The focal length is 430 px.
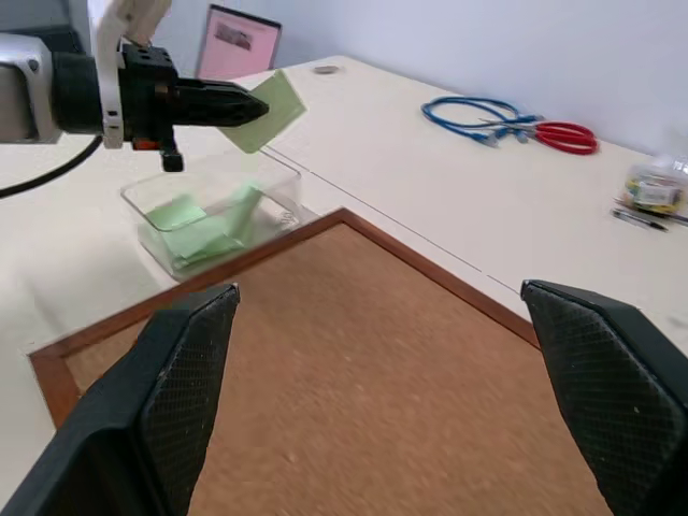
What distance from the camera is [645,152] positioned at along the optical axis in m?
0.574

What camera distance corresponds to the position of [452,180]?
50.9cm

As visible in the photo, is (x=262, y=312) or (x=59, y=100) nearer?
(x=59, y=100)

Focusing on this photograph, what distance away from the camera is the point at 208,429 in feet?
0.263

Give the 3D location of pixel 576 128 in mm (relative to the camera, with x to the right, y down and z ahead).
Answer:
(343, -187, 599)

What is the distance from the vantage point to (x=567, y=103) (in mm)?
621

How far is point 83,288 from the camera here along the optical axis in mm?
339

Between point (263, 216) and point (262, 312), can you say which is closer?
point (262, 312)

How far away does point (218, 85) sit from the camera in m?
0.292

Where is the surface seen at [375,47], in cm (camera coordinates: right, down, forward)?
(7.7, -41.5, 82.8)

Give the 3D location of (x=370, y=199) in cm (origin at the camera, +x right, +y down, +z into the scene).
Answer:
(3.7, -6.6, 47.1)

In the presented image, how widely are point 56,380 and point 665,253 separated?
0.522 metres

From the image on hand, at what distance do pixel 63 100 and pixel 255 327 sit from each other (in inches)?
7.36

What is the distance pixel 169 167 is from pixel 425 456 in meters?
0.249

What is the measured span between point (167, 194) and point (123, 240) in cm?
6.1

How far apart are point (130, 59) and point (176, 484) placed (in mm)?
264

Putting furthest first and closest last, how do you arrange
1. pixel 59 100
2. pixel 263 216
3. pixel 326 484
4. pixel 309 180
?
pixel 309 180
pixel 263 216
pixel 59 100
pixel 326 484

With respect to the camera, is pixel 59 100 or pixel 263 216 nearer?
pixel 59 100

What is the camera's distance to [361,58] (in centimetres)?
86.0

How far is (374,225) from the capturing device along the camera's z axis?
1.418ft

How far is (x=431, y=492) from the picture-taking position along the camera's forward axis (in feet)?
0.723

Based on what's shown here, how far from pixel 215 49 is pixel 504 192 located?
87.4 cm

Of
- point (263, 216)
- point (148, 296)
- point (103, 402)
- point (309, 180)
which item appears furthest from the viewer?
point (309, 180)
